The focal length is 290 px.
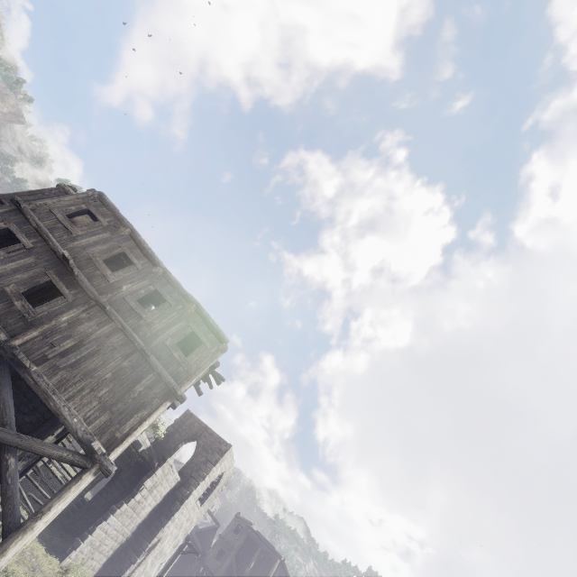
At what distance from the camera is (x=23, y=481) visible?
1875cm

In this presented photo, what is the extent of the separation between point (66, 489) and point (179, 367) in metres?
4.55

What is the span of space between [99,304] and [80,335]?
1297mm

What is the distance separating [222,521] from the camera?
2672 inches

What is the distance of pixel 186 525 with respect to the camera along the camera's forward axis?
24531 mm

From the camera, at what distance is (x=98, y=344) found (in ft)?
33.2

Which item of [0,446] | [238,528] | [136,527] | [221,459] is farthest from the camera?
[238,528]

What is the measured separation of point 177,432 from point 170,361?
64.8 feet

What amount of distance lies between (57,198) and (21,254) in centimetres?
285

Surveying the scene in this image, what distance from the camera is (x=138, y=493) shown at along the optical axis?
62.7ft

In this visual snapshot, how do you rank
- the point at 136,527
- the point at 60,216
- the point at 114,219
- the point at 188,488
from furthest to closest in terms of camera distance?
1. the point at 188,488
2. the point at 136,527
3. the point at 114,219
4. the point at 60,216

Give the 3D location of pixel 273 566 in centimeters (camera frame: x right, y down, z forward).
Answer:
(-163, 3040, 3153)

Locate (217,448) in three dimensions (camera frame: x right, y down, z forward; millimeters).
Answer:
(-6363, 14387, 25938)

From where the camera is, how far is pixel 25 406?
1009 centimetres

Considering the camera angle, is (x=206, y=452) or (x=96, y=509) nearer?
(x=96, y=509)

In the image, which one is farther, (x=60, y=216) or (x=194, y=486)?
(x=194, y=486)

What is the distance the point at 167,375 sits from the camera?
35.5ft

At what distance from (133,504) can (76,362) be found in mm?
15842

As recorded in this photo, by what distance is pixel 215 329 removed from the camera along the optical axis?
41.8 ft

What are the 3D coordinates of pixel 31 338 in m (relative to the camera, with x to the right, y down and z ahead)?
(-8.23, 1.60, 9.23)

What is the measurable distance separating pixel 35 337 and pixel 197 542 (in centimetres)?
3633

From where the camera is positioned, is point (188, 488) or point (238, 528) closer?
point (188, 488)

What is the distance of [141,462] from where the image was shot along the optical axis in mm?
23406
